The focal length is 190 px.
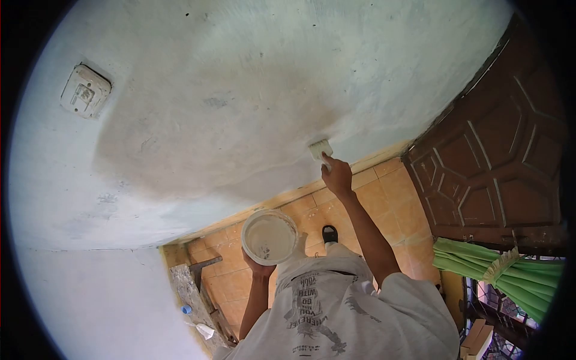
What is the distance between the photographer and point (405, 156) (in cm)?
138.3

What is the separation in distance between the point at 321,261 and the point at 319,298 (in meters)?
0.23

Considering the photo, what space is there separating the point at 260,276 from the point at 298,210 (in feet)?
3.40

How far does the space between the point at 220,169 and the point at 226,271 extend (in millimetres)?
1449

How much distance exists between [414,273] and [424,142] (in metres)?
1.08

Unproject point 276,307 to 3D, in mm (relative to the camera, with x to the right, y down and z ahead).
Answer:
(-39, 287, 370)

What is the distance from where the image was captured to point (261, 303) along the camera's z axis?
1.551 ft

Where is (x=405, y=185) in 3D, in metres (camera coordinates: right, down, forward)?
(0.969, -0.012, 1.373)

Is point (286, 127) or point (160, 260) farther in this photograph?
point (160, 260)

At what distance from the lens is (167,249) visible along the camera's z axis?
143.8 centimetres

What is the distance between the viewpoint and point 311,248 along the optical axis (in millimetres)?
1496

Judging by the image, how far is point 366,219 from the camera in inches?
17.98

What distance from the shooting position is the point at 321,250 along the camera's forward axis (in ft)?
4.72

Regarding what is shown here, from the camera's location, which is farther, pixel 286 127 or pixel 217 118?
pixel 286 127

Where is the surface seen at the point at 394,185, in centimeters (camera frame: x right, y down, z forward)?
(87.2, -1.4, 139.8)

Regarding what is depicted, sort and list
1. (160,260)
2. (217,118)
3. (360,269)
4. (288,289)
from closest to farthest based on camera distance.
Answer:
(217,118)
(288,289)
(360,269)
(160,260)

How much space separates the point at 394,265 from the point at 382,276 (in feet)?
0.13

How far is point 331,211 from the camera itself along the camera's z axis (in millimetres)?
1497

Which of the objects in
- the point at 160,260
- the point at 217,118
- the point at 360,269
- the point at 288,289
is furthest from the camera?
the point at 160,260

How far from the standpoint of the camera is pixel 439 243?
1067 mm

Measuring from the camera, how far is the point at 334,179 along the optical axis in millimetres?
503

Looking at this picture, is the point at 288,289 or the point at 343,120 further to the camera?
the point at 343,120

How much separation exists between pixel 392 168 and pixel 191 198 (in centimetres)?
152.6
